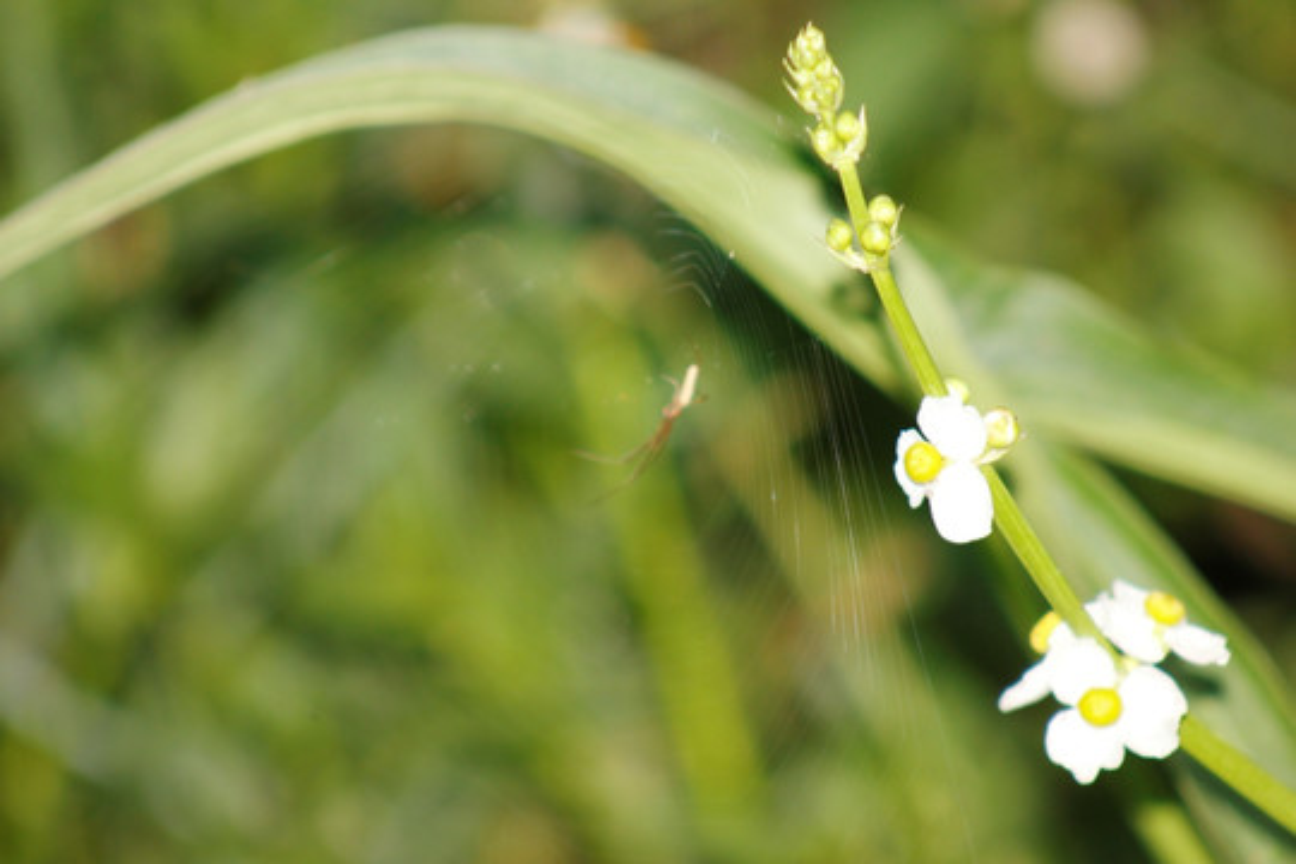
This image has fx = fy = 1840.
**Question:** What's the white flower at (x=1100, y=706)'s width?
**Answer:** 1.8 centimetres

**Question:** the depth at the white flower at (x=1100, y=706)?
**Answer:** 20.0 centimetres

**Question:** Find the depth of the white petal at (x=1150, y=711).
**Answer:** 20.0 centimetres

